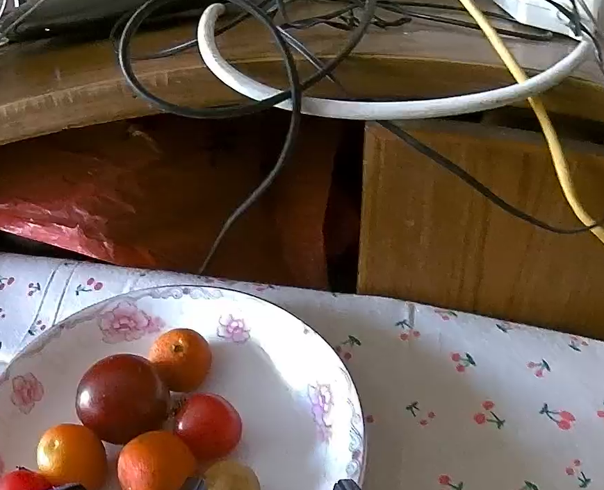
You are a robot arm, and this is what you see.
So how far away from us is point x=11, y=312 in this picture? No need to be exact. 30 centimeters
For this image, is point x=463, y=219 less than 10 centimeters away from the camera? No
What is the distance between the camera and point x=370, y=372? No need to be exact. 24 centimeters
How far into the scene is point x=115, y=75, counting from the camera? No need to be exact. 22 centimeters
